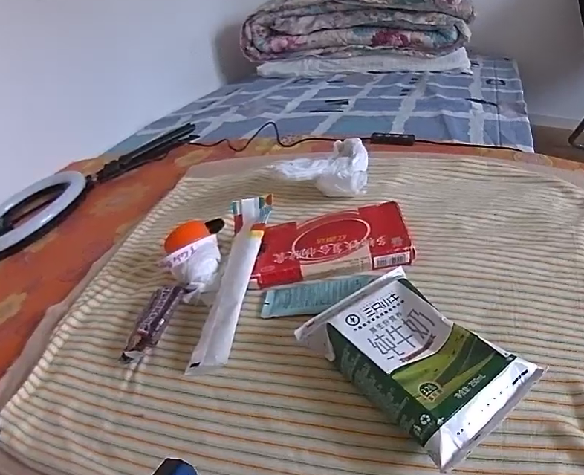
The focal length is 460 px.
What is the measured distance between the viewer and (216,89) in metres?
1.528

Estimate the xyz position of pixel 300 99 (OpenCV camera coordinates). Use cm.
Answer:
(1.0, -34.5, 111.7)

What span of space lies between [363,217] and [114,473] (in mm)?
300

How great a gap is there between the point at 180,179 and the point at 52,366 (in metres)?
0.400

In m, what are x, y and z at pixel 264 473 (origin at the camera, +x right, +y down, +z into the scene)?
(-0.021, 0.136, 0.244)

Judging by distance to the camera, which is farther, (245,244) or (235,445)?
(245,244)

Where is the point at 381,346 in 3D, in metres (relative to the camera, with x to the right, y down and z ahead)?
(0.055, 0.067, 0.276)

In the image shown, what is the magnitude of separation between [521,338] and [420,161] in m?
0.313

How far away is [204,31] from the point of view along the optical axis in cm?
142.6

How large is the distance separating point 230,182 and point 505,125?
53.3cm

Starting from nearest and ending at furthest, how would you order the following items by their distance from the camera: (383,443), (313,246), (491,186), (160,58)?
(383,443) → (313,246) → (491,186) → (160,58)

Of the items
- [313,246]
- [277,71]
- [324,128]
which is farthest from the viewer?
[277,71]

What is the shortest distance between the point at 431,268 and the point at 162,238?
29.7 centimetres

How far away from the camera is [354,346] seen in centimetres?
27.5

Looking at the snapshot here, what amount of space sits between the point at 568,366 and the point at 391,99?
0.862 meters

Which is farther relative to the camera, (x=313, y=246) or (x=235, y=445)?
(x=313, y=246)

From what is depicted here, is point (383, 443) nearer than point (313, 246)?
Yes

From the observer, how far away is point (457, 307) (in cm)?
33.1

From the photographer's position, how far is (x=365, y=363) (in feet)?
0.865

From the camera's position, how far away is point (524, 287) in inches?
13.32

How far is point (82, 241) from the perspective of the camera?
59.4cm

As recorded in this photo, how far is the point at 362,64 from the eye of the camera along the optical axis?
1.362 meters

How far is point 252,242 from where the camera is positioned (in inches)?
15.85
